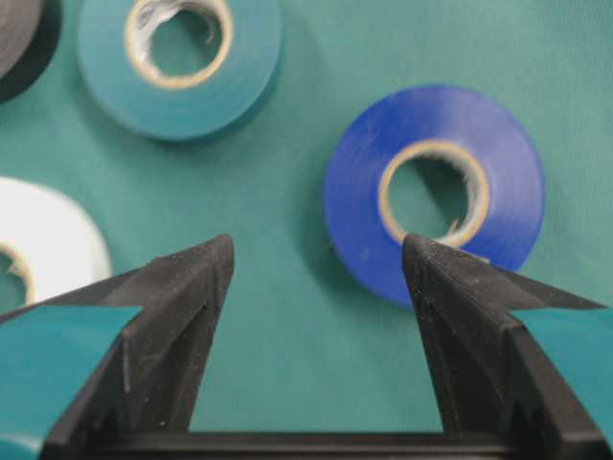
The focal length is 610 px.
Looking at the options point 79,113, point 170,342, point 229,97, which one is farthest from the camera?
point 79,113

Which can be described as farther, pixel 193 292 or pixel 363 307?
pixel 363 307

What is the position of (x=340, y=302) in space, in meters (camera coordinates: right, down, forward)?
(0.016, 0.028, 0.225)

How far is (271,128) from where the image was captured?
22.8 centimetres

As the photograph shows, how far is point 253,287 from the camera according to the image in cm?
22.7

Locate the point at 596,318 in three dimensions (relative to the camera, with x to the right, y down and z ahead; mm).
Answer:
(45, 14, 91)

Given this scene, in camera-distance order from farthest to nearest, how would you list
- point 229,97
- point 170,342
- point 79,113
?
point 79,113
point 229,97
point 170,342

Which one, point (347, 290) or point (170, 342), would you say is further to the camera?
point (347, 290)

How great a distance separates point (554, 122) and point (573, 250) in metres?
0.047

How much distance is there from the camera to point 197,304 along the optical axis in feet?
0.435

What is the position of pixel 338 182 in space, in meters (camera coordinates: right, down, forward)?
(0.014, -0.015, 0.208)

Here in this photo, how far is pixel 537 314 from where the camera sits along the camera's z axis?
0.093 meters

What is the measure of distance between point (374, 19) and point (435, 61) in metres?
0.028

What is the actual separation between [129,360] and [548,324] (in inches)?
2.51

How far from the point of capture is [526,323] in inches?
3.70

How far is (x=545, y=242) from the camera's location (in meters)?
0.222

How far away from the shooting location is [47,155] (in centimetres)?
23.1

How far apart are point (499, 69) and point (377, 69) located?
45 millimetres

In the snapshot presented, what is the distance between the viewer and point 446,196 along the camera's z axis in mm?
223

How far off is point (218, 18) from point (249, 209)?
0.069 metres

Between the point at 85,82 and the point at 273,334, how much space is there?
0.119 meters

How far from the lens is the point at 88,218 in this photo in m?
0.229
